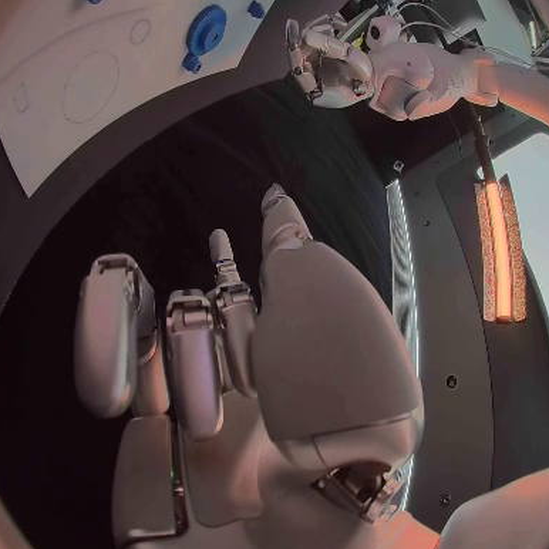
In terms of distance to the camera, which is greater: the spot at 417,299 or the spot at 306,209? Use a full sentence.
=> Measured from the camera, the farther of the spot at 417,299 and the spot at 306,209 is the spot at 417,299.
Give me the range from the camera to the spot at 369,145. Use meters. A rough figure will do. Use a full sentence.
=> The picture puts the spot at 369,145 at a depth of 2.3 metres.
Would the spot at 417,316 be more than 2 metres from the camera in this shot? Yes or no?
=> No
